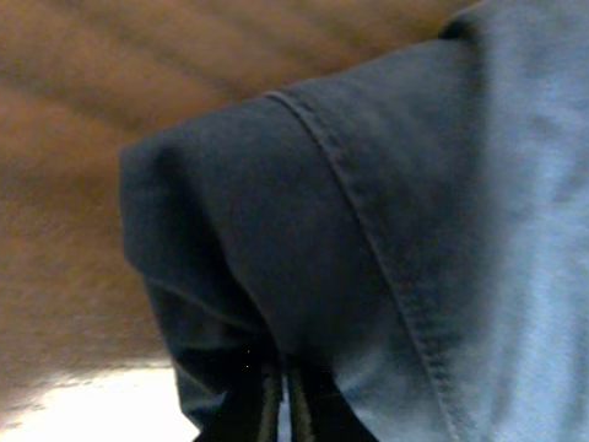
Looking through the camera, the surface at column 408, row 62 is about 98 mm away.
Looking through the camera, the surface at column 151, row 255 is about 80 mm away.
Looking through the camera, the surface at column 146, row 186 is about 78 mm away.
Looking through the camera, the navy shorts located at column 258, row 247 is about 84 mm away.
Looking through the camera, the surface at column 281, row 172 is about 84 mm away.
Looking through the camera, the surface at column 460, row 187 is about 102 mm away.
